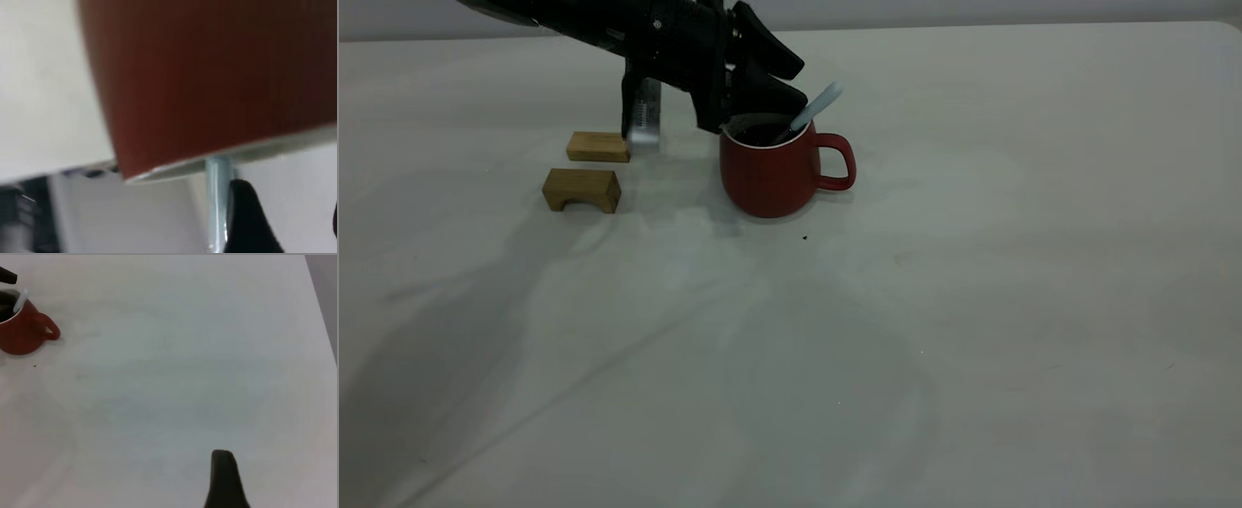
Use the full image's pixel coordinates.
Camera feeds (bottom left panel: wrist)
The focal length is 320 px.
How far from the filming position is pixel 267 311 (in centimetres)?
60.5

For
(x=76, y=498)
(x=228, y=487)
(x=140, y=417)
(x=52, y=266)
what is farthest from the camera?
(x=52, y=266)

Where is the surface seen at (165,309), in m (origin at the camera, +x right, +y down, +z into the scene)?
(0.000, -0.144, 0.616)

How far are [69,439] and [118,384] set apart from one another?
0.118m

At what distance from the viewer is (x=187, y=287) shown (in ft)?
2.106

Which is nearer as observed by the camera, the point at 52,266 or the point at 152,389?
the point at 152,389

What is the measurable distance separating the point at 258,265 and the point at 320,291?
24.6 cm

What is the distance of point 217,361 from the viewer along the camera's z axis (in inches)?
21.89

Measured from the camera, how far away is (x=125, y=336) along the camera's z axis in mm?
589

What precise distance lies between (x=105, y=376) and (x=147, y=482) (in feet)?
0.634

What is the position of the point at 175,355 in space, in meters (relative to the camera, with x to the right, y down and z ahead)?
(0.018, -0.050, 0.564)

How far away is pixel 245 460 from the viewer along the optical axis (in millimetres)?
472

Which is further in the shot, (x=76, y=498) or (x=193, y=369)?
(x=193, y=369)

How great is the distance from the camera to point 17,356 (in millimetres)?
575

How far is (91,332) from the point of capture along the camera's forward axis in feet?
1.952

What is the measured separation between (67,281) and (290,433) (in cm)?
51.2

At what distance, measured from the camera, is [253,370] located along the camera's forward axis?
0.545m
